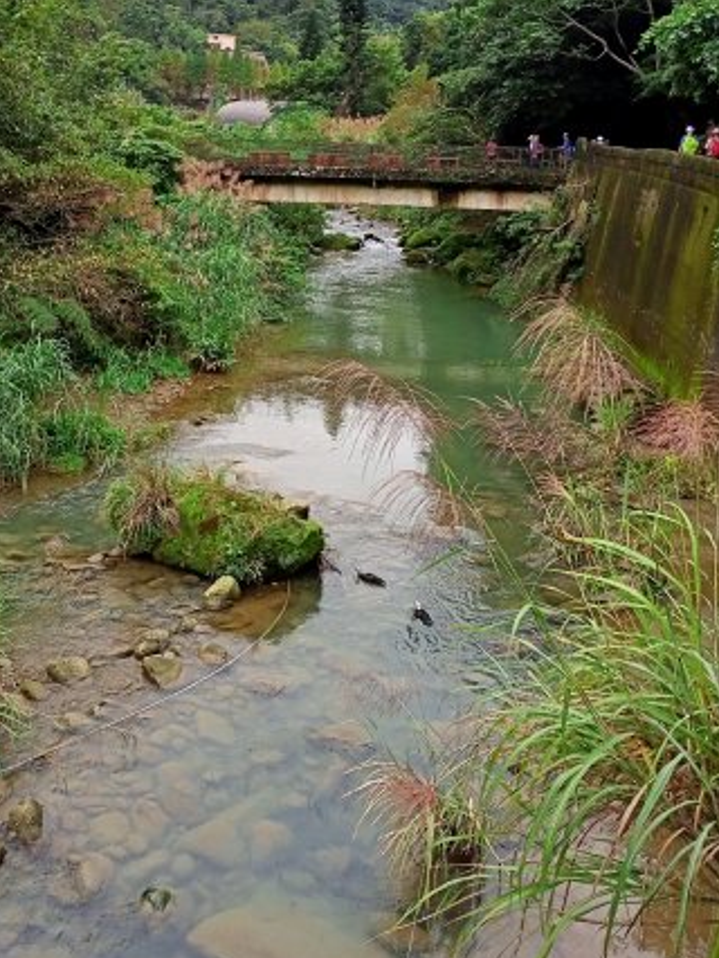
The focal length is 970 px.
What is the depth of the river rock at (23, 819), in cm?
484.4
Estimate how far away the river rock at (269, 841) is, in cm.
483.2
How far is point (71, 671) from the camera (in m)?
6.266
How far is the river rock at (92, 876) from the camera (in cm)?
460.2
